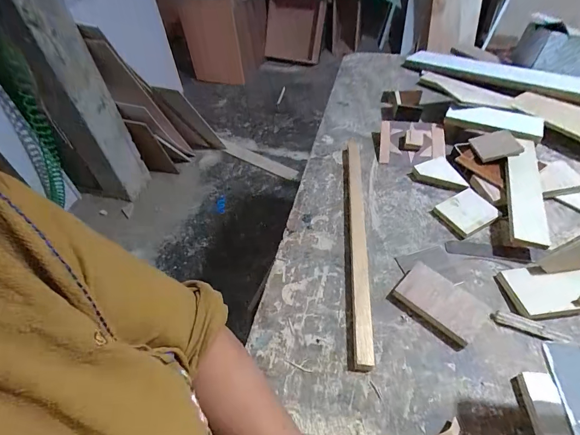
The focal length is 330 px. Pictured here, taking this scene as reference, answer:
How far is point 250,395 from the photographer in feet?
1.061

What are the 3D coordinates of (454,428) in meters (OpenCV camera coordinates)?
(0.174, 0.222, 0.344)

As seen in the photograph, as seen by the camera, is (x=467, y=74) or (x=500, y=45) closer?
(x=467, y=74)

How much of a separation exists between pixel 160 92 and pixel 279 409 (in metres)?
1.631

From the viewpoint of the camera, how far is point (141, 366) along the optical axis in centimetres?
21.3

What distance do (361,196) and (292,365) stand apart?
11.80 inches

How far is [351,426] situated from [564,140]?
627 mm

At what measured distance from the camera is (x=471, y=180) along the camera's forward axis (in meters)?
0.564

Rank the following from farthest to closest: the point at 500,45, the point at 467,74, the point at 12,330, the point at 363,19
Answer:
the point at 363,19, the point at 500,45, the point at 467,74, the point at 12,330

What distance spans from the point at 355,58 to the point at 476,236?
622 mm

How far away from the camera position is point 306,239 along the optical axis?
52.5cm

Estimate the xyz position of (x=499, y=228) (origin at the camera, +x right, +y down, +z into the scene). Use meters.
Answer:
(0.331, 0.017, 0.515)

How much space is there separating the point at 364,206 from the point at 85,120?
140.9cm

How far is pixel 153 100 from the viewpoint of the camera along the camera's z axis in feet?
5.313

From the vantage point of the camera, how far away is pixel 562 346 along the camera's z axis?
11.94 inches

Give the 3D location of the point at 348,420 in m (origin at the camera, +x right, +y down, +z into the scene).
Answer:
(0.064, 0.224, 0.360)

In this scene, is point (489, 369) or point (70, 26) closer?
point (489, 369)

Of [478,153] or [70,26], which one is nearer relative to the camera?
[478,153]

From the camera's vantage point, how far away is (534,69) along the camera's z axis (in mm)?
752

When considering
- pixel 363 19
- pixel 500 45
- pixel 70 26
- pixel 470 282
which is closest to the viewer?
pixel 470 282

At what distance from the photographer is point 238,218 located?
1640 millimetres

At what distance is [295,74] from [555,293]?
2111mm

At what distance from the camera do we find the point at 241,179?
1.881 m
